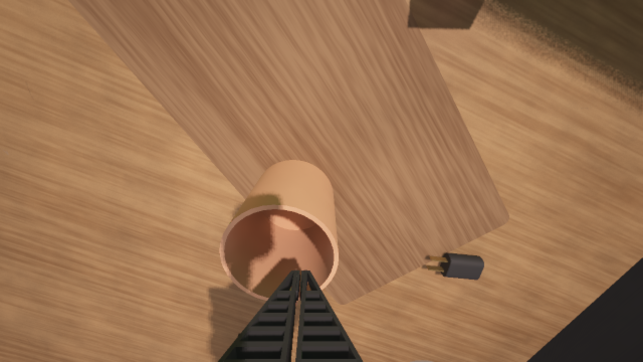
### Would you say the spot at pixel (254, 104) or the mug located at (282, 232) is farther from the camera? Answer in a sentence.
Depth comparison of the spot at pixel (254, 104) and the mug located at (282, 232): the farther is the mug located at (282, 232).

### Is the spot at pixel (278, 64) or the charger located at (458, 265) the nearer one? Answer in a sentence.
Between the spot at pixel (278, 64) and the charger located at (458, 265), the one closer to the camera is the spot at pixel (278, 64).

### Tell me how far into the scene the spot at pixel (173, 30) sits, measured from the camera. Answer in a sentence.
The distance between the lens and the spot at pixel (173, 30) is 19.9 cm.

